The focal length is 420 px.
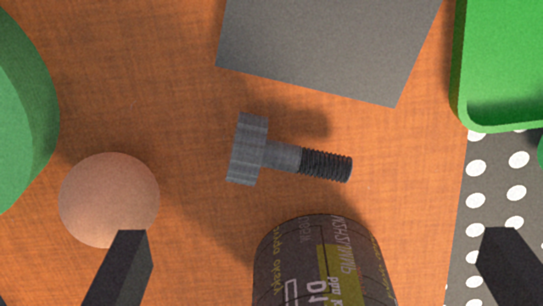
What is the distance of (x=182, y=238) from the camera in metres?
0.214

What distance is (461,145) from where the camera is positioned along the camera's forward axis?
187 millimetres

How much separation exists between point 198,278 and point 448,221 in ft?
0.440

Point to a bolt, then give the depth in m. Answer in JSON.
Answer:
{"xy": [277, 155], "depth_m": 0.167}

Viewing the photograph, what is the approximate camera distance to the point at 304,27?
0.155 m

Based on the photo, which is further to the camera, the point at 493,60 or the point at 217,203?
the point at 217,203

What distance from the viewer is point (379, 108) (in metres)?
0.178

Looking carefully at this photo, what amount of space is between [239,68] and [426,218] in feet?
0.392

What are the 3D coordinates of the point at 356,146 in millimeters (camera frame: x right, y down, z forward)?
(38, -3, 187)

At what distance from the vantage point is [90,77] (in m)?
0.170

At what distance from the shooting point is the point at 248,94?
0.174 m

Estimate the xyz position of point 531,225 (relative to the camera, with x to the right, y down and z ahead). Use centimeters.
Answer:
(13.2, 3.7, 21.3)

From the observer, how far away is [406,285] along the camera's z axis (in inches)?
9.15

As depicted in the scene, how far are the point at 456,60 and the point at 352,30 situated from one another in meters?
0.043

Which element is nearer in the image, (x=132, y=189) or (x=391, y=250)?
(x=132, y=189)

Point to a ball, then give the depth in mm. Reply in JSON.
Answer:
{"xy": [108, 198], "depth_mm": 158}

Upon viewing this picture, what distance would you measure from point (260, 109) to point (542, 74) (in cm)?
11.4

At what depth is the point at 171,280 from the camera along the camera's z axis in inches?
9.05
